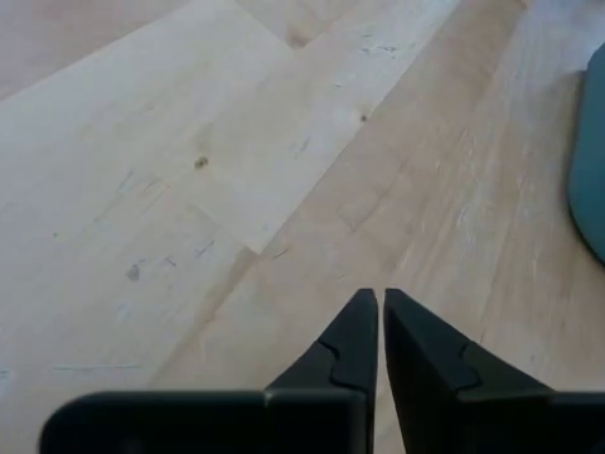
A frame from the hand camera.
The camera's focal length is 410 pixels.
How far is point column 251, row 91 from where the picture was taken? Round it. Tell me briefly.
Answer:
About 0.18 m from the camera.
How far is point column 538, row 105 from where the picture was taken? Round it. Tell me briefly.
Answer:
About 0.28 m from the camera.
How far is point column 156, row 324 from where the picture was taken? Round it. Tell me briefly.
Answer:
About 0.13 m from the camera.
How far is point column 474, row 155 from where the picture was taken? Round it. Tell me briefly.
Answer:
About 0.23 m from the camera.
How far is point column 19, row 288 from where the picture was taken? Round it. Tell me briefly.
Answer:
About 0.12 m from the camera.
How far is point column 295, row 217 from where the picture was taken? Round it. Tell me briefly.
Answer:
About 0.17 m from the camera.
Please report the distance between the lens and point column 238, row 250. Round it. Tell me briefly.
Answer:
Estimated at 0.15 m.
